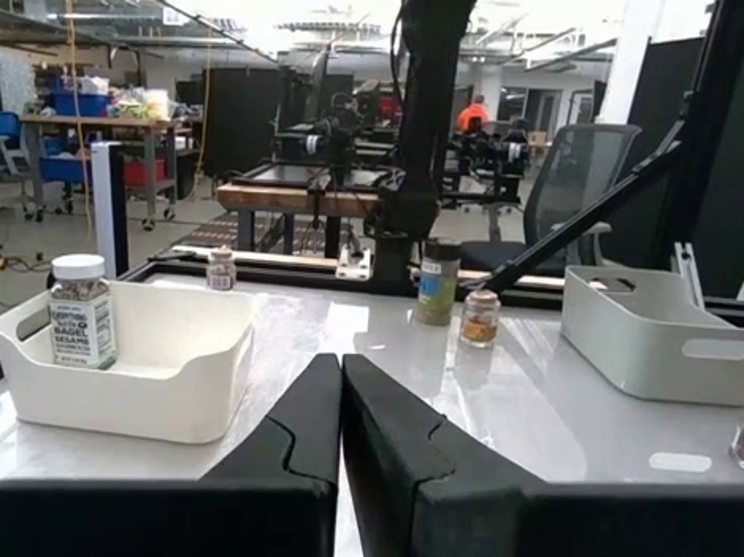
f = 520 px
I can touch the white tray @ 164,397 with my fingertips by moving 11cm left, 14cm down and 22cm forward.
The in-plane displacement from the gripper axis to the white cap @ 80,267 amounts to 18cm left and 6cm down.
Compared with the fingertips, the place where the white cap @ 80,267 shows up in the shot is higher.
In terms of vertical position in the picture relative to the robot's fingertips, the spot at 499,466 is further down.
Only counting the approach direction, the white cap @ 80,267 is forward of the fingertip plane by 28cm.
